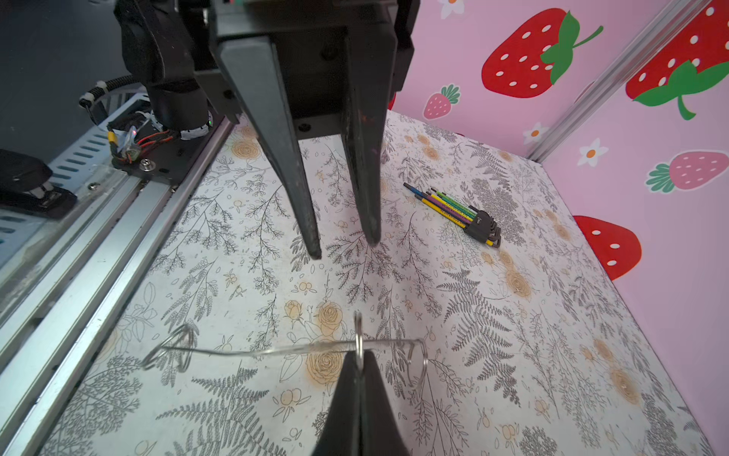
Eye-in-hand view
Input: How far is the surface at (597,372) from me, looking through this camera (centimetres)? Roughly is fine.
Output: 34 cm
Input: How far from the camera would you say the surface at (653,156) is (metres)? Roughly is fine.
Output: 0.49 m
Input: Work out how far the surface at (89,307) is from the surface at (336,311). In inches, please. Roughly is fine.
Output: 8 in
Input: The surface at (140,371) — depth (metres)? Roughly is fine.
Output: 0.20 m
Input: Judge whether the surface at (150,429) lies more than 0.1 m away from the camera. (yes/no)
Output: Yes
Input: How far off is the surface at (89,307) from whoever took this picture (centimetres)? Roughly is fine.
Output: 22 cm
